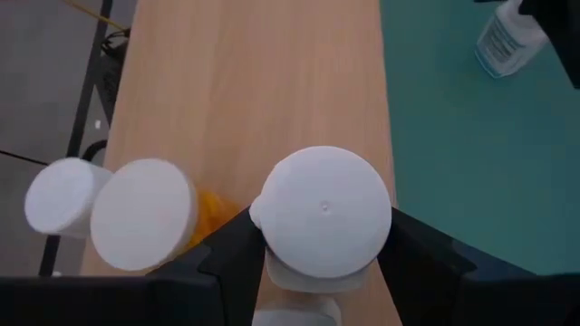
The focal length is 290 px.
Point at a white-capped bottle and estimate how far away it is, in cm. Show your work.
Position in the image: (59, 196)
Edges: (49, 234), (79, 158)
Span in the image = √((79 − 49)² + (234 − 158)²) = 82 px
Real span ≈ 3.3 cm
Distance = focal length × real span / span in the image = 290 × 3.3 / 82 = 11.7 cm
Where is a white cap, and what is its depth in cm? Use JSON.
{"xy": [143, 215], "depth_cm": 11.3}
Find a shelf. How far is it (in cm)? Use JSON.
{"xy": [254, 81], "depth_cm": 20.2}
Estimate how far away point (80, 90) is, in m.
1.56
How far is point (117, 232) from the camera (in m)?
0.11
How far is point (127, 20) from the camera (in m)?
1.55
